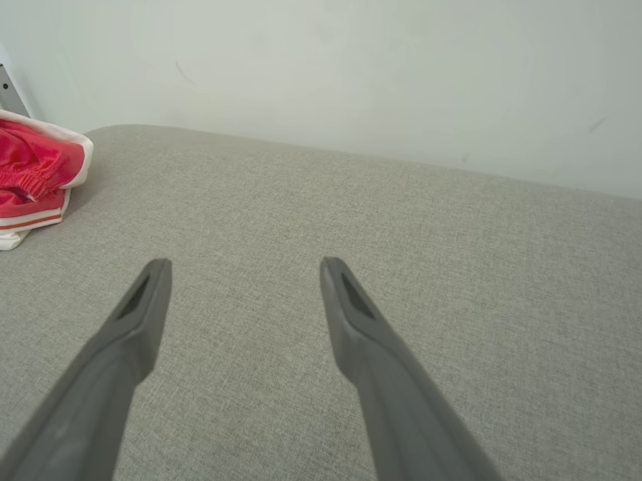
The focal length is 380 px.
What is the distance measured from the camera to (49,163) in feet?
0.892

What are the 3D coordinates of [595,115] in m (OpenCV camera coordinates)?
(0.283, -0.130, 0.424)

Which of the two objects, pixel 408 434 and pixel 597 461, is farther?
pixel 597 461

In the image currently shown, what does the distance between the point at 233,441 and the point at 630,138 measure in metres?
0.483

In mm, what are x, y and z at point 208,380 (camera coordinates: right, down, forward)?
(-60, 75, 193)

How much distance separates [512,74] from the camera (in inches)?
16.77

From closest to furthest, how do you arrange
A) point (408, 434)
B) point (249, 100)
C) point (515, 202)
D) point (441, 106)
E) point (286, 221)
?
point (408, 434)
point (286, 221)
point (515, 202)
point (441, 106)
point (249, 100)

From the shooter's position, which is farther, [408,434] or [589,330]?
[589,330]

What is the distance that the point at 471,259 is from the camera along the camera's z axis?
10.16 inches

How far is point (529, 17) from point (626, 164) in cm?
19.2

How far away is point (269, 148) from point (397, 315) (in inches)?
9.86

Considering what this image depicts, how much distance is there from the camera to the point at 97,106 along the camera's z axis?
2.248ft

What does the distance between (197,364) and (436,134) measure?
41.6cm

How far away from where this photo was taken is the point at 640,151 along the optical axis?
1.413ft

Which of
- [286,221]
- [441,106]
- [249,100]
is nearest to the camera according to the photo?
[286,221]

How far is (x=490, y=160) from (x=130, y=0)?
1.861 ft

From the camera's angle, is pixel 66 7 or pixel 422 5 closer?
pixel 422 5

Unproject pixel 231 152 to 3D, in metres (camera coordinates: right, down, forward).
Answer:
(-0.097, -0.096, 0.391)

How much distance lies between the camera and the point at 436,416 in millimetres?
67

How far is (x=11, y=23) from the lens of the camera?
631mm

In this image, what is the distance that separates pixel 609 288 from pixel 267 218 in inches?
8.61

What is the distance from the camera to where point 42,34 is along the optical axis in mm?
619

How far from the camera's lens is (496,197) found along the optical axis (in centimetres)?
32.4
